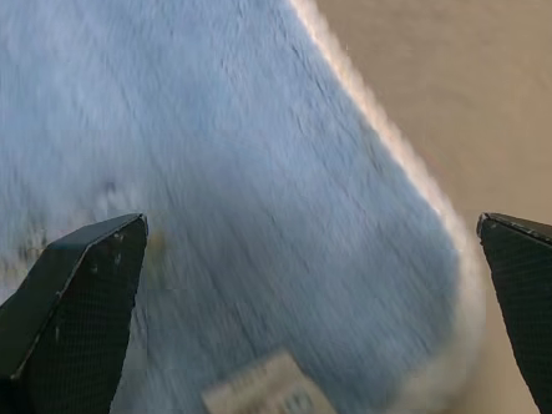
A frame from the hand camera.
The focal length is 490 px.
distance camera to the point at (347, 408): 11 centimeters.
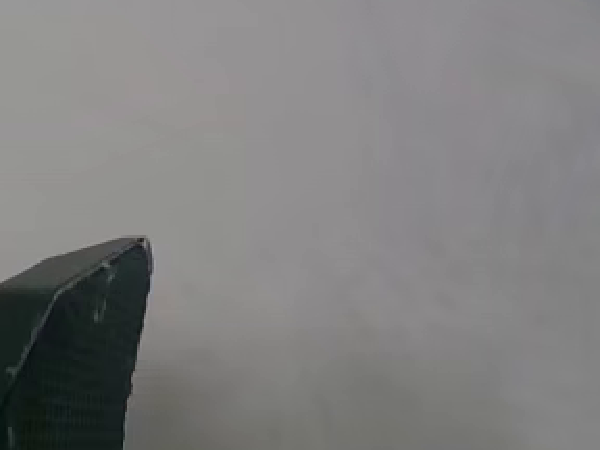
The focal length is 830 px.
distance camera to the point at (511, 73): 27 centimeters.
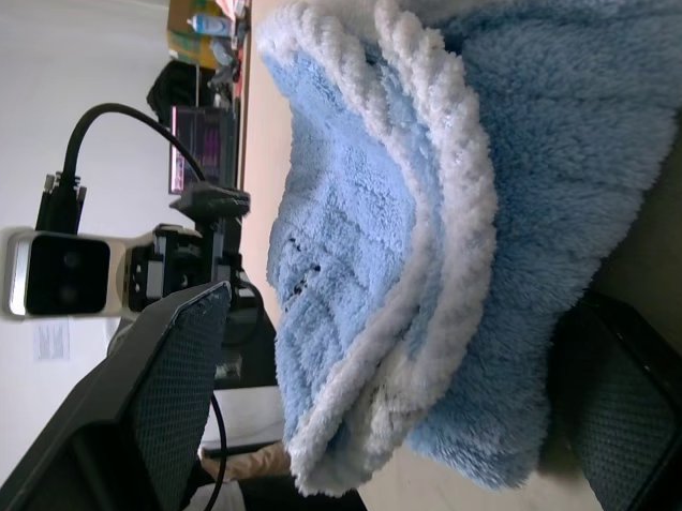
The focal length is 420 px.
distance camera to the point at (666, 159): 7 centimeters.
